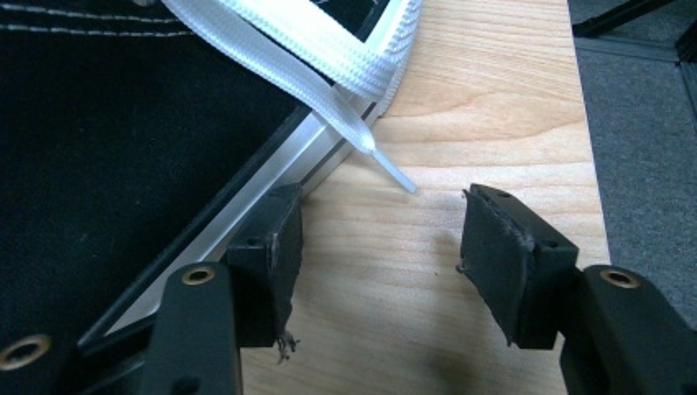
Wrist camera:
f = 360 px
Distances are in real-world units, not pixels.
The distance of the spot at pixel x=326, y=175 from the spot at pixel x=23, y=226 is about 7.9 cm.
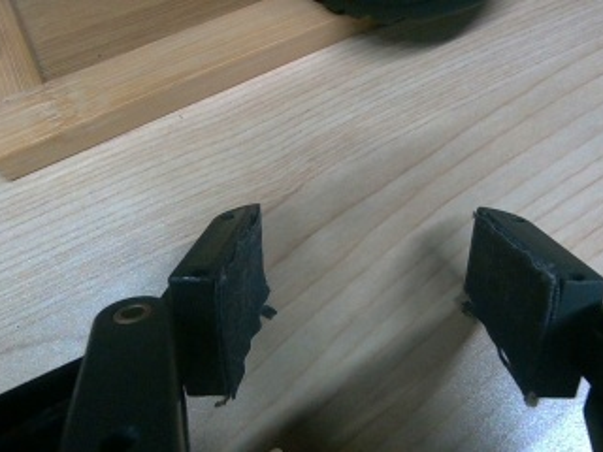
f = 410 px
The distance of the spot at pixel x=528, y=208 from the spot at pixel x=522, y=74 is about 5.2 cm.
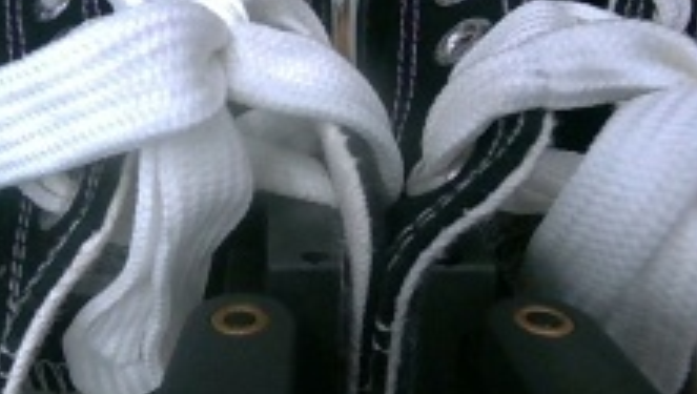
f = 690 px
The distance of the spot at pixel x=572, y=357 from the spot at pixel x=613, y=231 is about 2.2 cm.
